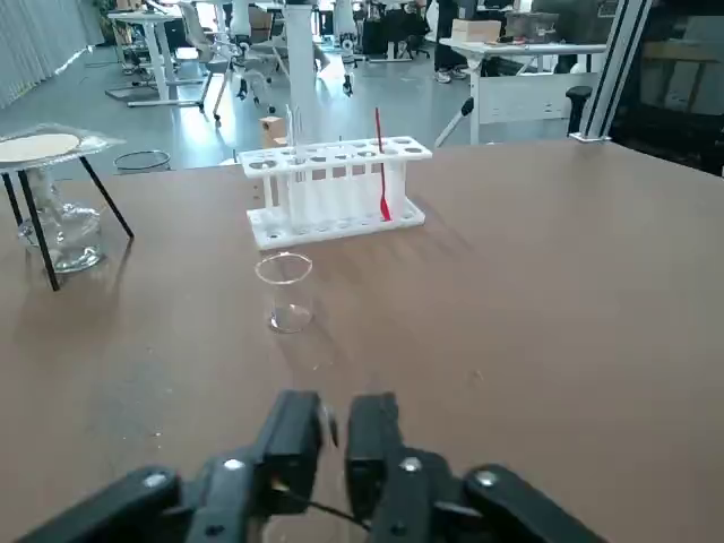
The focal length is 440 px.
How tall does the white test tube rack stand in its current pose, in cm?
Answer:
9.6 centimetres
